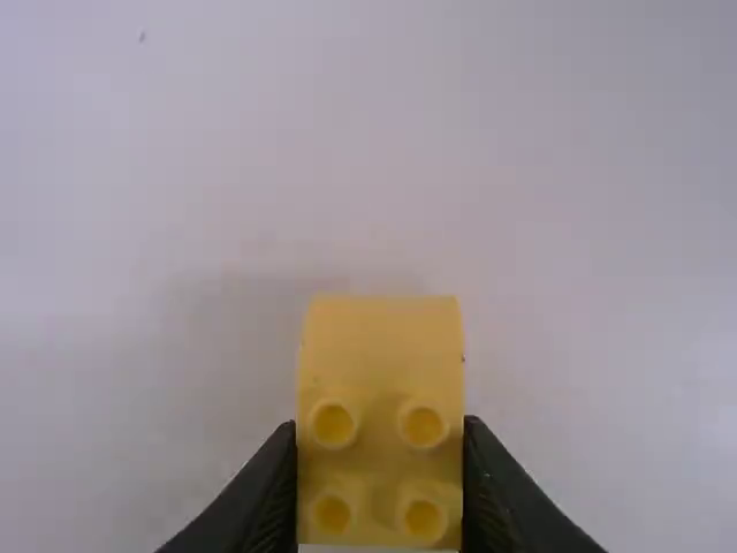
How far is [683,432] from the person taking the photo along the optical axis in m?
0.13

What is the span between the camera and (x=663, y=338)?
0.443 ft

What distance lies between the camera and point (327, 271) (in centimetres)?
13.1

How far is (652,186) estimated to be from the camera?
0.14m

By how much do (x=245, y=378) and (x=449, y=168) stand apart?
0.281 ft

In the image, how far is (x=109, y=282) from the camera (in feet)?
0.42

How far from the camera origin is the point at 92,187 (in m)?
0.13

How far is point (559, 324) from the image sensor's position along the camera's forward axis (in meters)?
0.13

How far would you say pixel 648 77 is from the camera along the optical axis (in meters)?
0.14

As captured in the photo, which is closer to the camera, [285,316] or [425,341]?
[425,341]

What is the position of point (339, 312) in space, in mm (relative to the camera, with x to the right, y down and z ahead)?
(-8, 7, 93)

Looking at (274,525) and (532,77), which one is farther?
(532,77)

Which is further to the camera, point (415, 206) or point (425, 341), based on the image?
point (415, 206)

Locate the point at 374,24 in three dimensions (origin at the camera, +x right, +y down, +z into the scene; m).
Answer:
(-0.001, -0.079, 0.138)

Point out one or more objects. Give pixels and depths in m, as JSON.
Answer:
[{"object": "yellow studded block", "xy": [382, 373], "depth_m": 0.084}]

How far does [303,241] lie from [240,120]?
41 millimetres

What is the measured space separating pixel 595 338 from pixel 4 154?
182 millimetres

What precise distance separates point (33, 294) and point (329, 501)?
106mm
